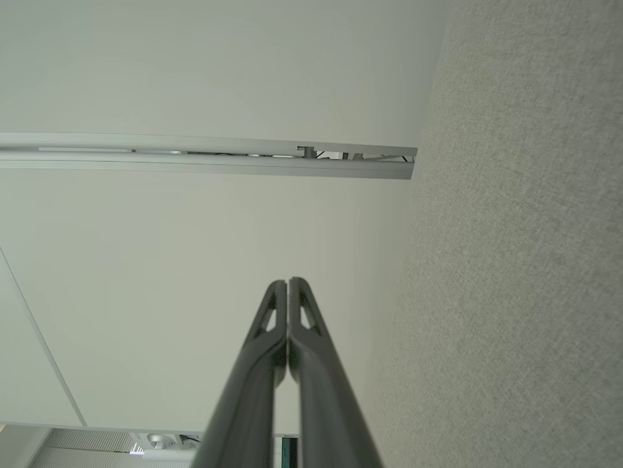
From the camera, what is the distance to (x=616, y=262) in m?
0.138

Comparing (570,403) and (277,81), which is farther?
(277,81)

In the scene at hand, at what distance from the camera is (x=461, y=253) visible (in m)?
0.252

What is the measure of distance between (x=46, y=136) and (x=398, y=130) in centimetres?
73.4

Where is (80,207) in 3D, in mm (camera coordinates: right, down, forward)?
(-527, -63, 688)

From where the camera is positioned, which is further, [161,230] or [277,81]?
[161,230]

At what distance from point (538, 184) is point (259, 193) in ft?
1.914

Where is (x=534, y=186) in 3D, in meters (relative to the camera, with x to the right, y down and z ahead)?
(0.123, -0.026, 0.188)

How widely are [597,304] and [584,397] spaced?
4.3 centimetres

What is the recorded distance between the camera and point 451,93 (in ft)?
0.977

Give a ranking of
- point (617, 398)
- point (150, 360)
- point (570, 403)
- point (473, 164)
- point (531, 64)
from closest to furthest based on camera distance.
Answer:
1. point (617, 398)
2. point (570, 403)
3. point (531, 64)
4. point (473, 164)
5. point (150, 360)

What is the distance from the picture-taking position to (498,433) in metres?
0.193

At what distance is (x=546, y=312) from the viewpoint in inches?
6.72

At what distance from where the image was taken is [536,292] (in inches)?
6.99

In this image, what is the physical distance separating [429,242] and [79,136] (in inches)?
28.19

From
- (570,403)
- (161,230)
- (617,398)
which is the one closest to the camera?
(617,398)

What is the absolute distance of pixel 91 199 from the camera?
0.685m

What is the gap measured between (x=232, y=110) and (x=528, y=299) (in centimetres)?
61.2

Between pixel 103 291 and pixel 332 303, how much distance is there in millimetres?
592

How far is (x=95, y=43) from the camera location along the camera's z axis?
0.583 metres

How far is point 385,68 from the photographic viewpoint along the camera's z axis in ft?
2.068

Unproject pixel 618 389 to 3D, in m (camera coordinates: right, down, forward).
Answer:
(0.126, 0.064, 0.130)

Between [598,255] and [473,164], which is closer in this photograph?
[598,255]
